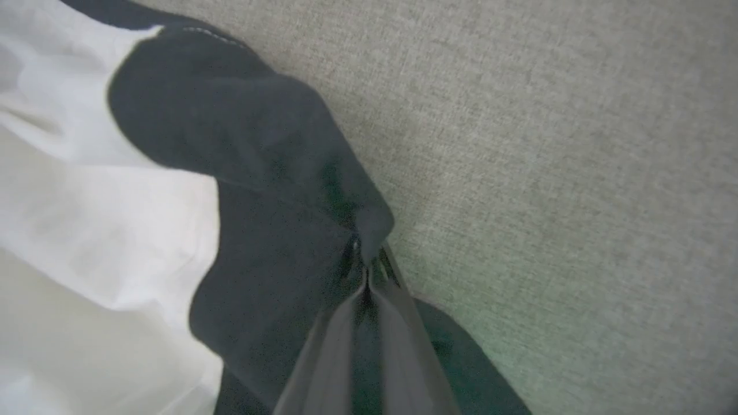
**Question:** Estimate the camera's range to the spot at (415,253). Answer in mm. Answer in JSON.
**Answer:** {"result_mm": 107}

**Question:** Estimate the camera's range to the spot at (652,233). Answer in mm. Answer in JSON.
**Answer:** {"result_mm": 101}

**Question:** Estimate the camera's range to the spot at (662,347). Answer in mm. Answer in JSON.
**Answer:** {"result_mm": 100}

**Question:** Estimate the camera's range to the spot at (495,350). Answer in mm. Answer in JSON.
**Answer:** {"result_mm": 104}

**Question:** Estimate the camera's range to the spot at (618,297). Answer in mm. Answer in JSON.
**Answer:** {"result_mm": 101}

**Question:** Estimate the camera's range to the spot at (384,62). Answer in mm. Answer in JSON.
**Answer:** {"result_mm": 109}

